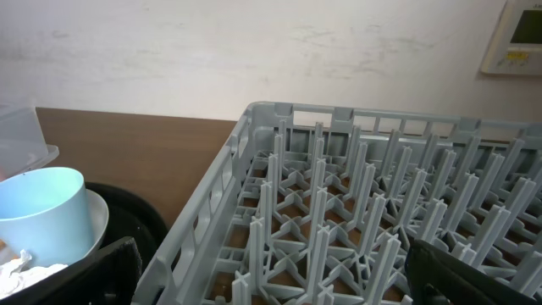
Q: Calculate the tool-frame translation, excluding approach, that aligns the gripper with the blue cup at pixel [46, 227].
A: left: 6.8 in and down: 2.8 in
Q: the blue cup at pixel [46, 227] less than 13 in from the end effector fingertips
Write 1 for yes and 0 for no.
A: 1
